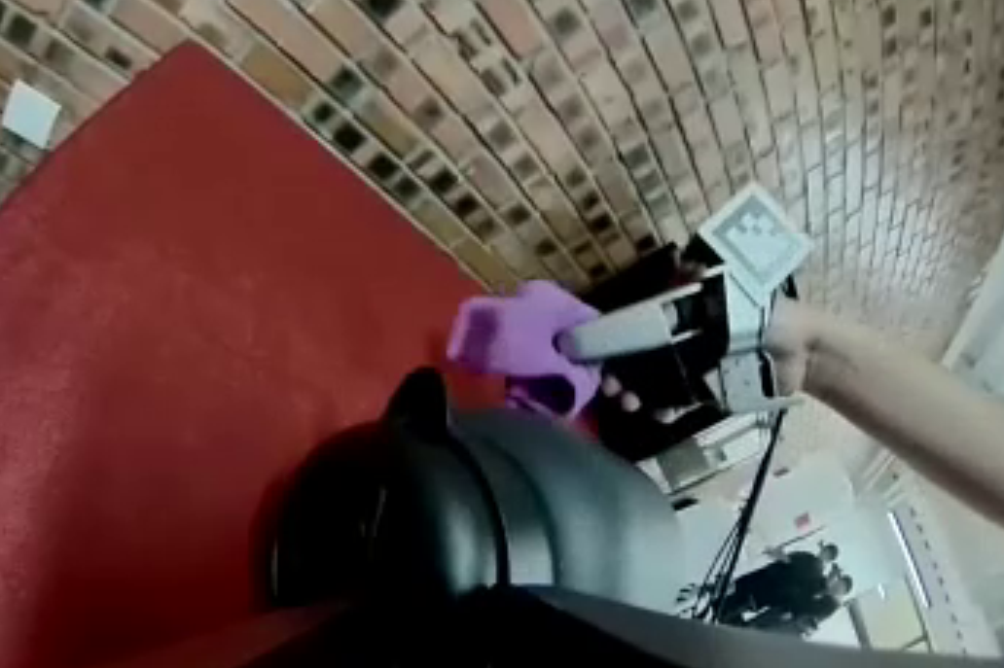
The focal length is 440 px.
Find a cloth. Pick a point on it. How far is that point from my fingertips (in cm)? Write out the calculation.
Where the fingertips would meet: at (472, 557), depth ≈ 11.0 cm
Cloth: at (523, 342), depth ≈ 29.9 cm
Forward = object depth - fingertip depth = 29.9 - 11.0 = 18.9 cm
Right of the fingertips ≈ 4.8 cm
Down from the fingertips ≈ -6.2 cm
Distance = √(forward² + right² + down²) = √(18.9² + 4.8² + (-6.2)²) = 20.5 cm
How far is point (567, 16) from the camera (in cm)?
53.6
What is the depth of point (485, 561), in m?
0.103
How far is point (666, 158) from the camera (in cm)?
74.3
